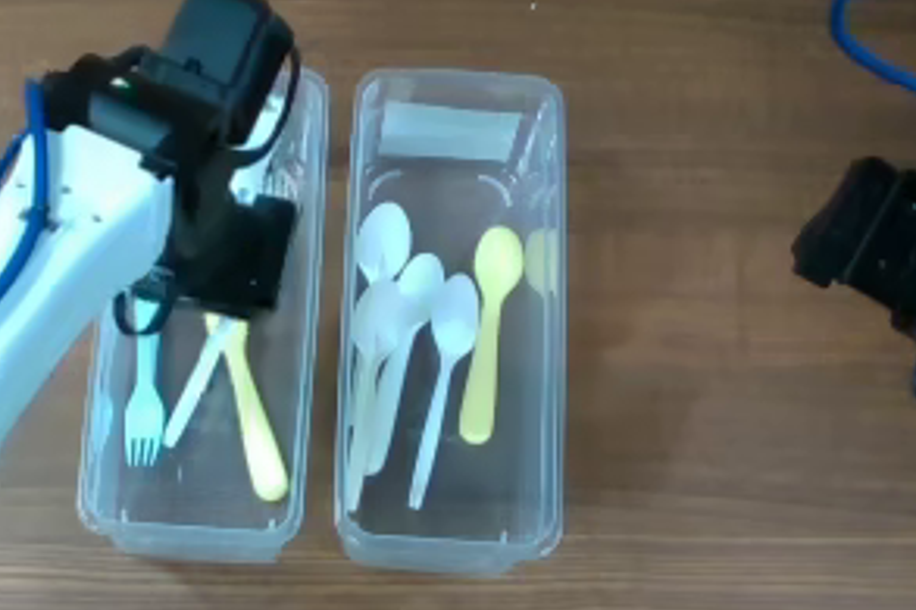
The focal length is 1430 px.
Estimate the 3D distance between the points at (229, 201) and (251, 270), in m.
0.052
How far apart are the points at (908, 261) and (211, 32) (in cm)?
36.4
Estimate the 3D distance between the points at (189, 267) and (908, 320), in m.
0.365
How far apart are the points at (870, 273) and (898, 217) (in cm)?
3.1
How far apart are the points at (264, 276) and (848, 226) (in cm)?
30.3
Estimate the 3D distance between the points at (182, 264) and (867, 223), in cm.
35.2
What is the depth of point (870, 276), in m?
0.714
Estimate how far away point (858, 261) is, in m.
0.713
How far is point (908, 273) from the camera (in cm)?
71.1
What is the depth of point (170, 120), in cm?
59.9
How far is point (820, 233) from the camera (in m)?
0.733
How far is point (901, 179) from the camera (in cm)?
71.0
